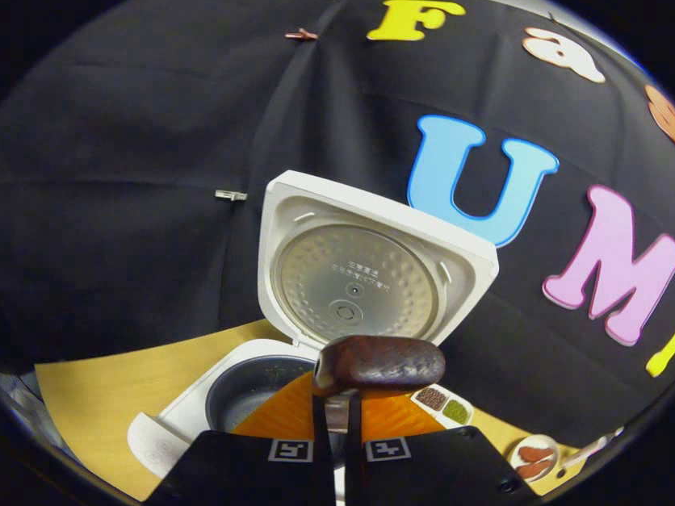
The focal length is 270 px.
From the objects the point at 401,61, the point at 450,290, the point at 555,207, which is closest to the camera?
the point at 450,290

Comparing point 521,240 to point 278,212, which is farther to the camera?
point 521,240

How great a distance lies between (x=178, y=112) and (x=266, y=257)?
30.66 inches

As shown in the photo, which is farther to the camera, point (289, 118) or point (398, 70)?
point (289, 118)

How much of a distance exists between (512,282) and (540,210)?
0.202 metres

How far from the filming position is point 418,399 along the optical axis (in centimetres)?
45.0

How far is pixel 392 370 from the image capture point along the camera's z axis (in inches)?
2.54

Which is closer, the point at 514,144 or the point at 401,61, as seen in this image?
the point at 514,144

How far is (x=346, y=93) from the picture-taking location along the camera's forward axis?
0.639m

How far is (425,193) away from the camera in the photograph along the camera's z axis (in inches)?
23.71

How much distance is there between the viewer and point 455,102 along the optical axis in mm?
504

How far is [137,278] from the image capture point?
0.667 metres

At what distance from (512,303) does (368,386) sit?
609 millimetres

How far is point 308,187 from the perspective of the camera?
233mm

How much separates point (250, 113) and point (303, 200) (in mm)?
820

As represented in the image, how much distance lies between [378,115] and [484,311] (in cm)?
63.9

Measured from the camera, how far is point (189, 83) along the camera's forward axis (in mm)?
612

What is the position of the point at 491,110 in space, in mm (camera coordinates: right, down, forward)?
(378, -395, 464)

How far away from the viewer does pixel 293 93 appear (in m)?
0.725

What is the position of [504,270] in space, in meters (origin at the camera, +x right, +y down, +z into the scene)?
(0.383, 0.046, 0.511)

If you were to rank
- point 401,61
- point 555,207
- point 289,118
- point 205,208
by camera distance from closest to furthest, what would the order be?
point 555,207 → point 401,61 → point 289,118 → point 205,208

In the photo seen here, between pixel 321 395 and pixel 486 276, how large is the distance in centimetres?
18.9

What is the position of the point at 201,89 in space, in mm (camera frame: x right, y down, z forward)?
(-484, -665, 656)
